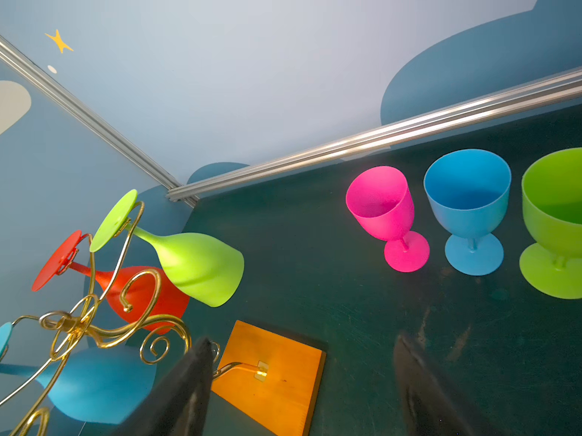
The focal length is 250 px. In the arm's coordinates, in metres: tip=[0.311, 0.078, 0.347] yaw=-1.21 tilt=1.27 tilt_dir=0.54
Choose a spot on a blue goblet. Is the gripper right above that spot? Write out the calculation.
Blue goblet: pixel (468, 178)
Going straight down, the gripper lands at: (433, 421)
Offset right in the picture ~ 0.136 m
Offset up in the picture ~ 0.214 m
Picture right, in the arm's axes = (cos(yaw), sin(yaw)) = (cos(-1.21), sin(-1.21)) = (0.353, -0.936)
Picture up, in the arm's axes = (-sin(yaw), cos(yaw)) = (0.936, 0.353)
Move = offset right * picture right + offset up * picture up = 0.136 * (0.353, -0.936) + 0.214 * (0.936, 0.353) = (0.248, -0.052) m
Target = tip + move = (0.311, 0.078) + (0.248, -0.052) = (0.559, 0.026) m
Length of the move = sqrt(0.248**2 + (-0.052)**2) = 0.253 m
Lined up (within 0.02 m)? 0.253 >= 0.02, so no
